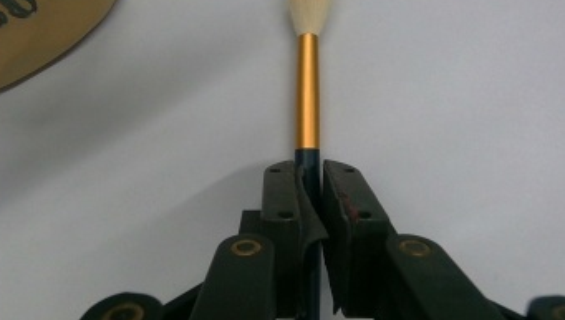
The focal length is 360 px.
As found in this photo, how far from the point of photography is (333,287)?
0.084 metres

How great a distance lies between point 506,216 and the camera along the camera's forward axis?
112 mm

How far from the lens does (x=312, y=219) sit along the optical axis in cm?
8.5

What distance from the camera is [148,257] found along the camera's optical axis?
105 millimetres

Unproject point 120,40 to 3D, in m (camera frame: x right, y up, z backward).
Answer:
(-0.052, 0.038, -0.115)

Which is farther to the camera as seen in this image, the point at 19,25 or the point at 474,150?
the point at 474,150

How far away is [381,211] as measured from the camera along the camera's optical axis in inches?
2.95

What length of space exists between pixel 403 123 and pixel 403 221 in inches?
1.21

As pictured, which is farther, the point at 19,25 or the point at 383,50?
the point at 383,50

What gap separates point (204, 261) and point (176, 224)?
14 millimetres

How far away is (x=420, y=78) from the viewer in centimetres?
11.8

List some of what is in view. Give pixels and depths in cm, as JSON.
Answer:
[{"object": "brush", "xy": [307, 92], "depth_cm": 10.8}]

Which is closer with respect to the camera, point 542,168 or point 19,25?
point 19,25

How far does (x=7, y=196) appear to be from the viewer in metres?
0.106

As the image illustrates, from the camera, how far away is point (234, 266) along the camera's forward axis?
6.3cm

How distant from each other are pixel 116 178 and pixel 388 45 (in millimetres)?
96

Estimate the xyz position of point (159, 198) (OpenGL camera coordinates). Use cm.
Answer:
(-3.7, -1.2, -10.8)

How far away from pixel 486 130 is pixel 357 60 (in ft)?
0.153
